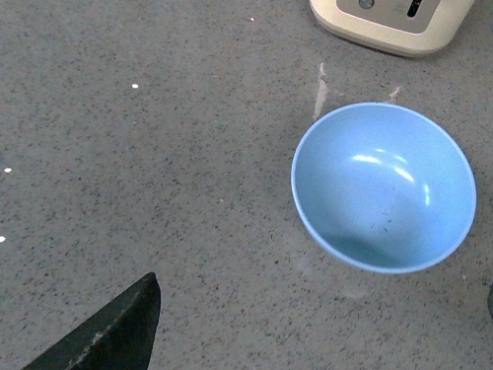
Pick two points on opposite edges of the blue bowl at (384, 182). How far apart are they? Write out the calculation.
True span: about 13.0 cm
Edge pixels: (292, 187), (475, 187)
Span in the image = 475 - 292 = 183 px
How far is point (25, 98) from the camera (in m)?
0.352
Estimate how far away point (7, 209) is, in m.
0.307
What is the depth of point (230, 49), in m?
0.390
